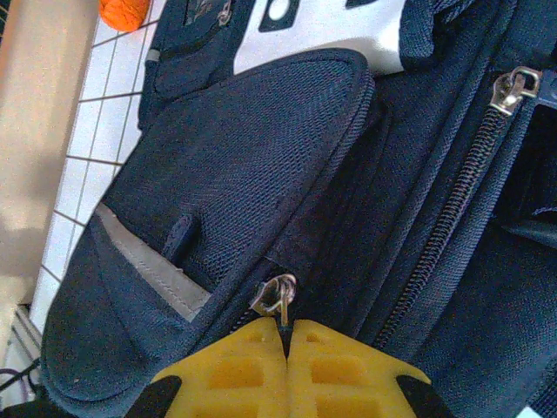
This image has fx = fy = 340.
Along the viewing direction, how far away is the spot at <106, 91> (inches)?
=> In this image, the depth of the spot at <106, 91> is roughly 21.2 in.
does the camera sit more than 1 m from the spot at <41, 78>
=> No
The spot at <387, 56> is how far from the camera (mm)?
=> The range from the camera to the spot at <387, 56> is 122 mm.
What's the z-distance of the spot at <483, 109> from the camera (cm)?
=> The camera sees the spot at <483, 109> at a depth of 10.2 cm.
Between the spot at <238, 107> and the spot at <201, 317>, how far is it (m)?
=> The spot at <201, 317> and the spot at <238, 107> sit about 0.103 m from each other.
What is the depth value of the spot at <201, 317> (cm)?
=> The range from the camera to the spot at <201, 317> is 8.8 cm.
